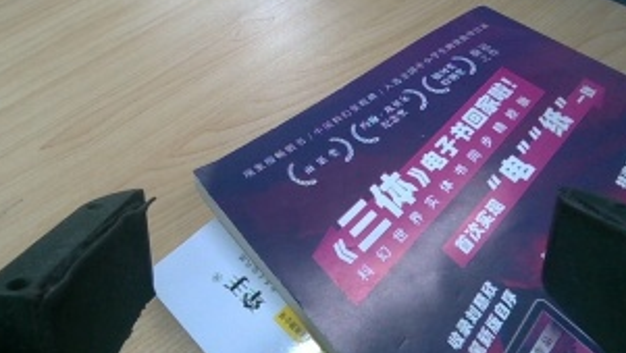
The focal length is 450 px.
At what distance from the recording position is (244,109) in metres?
0.243

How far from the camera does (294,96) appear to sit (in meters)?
0.247

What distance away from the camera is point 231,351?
0.497ft

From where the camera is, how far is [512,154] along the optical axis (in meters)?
0.178

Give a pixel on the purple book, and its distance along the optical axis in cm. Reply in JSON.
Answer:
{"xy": [502, 204], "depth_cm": 16.5}

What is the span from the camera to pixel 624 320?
7.7cm

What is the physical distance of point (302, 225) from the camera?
16.0cm

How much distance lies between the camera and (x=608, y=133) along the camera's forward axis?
0.597ft

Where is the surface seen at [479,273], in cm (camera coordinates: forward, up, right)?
(15.0, -3.2, 5.5)

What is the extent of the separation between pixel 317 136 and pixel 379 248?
5.5 centimetres

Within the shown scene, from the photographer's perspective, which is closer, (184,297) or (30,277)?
(30,277)

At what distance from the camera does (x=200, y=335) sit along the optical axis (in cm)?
15.5

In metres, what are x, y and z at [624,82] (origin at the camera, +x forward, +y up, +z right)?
(0.201, 0.041, 0.136)

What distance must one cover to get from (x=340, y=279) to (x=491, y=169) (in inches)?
2.92

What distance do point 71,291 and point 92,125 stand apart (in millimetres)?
201

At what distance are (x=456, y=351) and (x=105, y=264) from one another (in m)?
0.106

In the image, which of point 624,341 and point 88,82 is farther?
point 88,82

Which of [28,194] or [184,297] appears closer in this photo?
[184,297]
